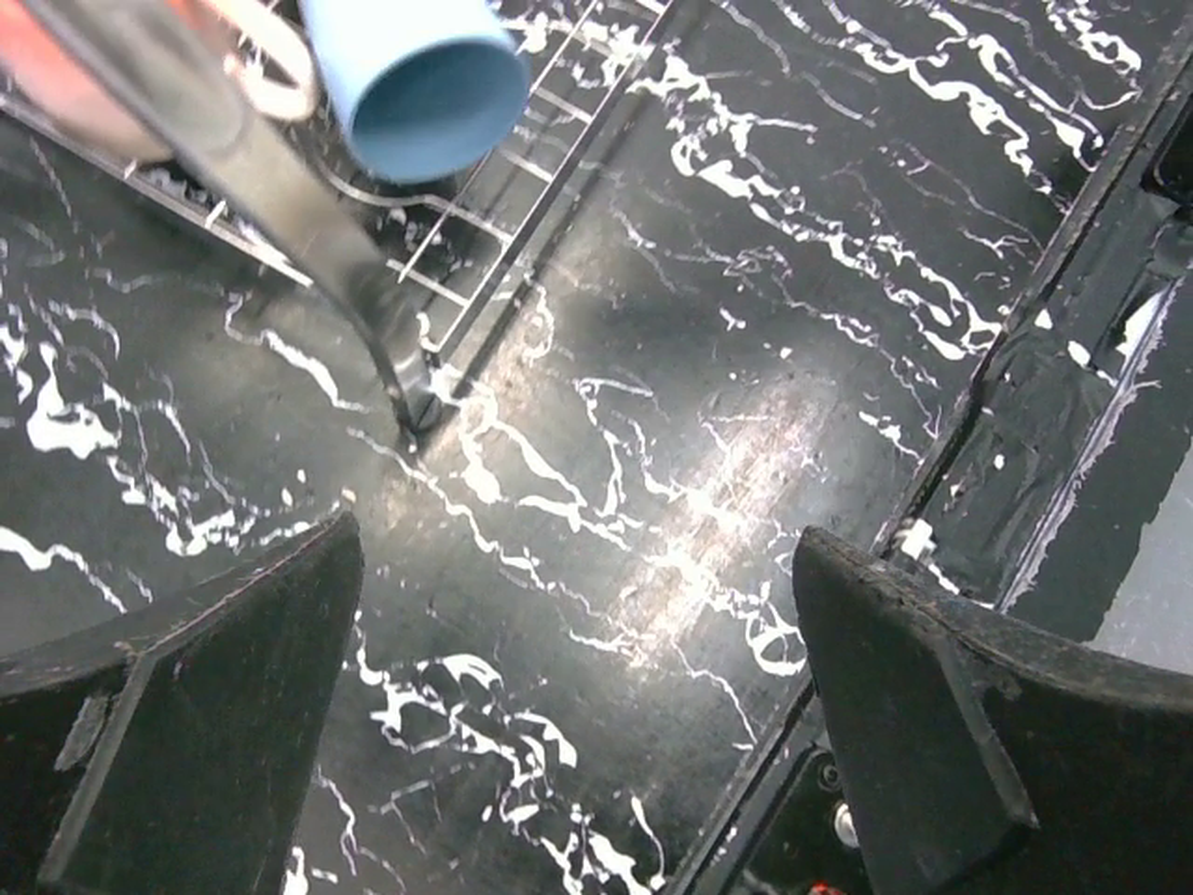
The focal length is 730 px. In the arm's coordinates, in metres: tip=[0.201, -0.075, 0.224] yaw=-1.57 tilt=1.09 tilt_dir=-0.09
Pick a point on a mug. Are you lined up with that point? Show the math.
Mug: pixel (424, 75)
Spot straight below the gripper: (501, 580)
Error right in the picture ≈ -0.045 m
Error up in the picture ≈ 0.204 m
Picture right, in the arm's axes = (cos(yaw), sin(yaw)) = (cos(-1.57), sin(-1.57)) = (0.001, -1.000)
Picture up, in the arm's axes = (-sin(yaw), cos(yaw)) = (1.000, 0.001)
Move = error right × picture right + error up × picture up = -0.045 × (0.001, -1.000) + 0.204 × (1.000, 0.001) = (0.204, 0.045) m
Goal = tip + move = (0.201, -0.075) + (0.204, 0.045) = (0.405, -0.030) m
Distance to move = √(0.204² + 0.045²) = 0.209 m
Lined up (within 0.02 m)? 0.209 ≥ 0.02, so no
